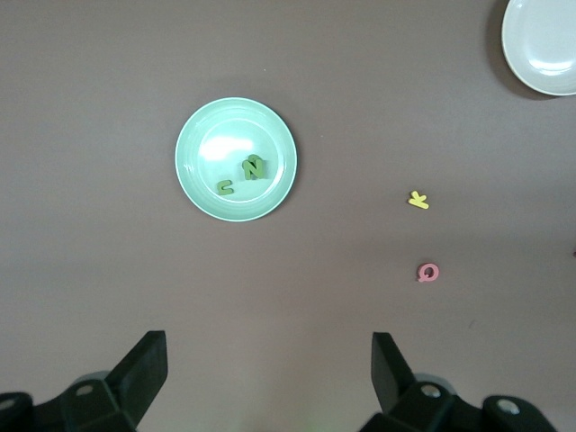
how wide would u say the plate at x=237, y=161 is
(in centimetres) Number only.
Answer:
19.7
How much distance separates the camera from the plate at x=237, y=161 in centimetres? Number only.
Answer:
58.6
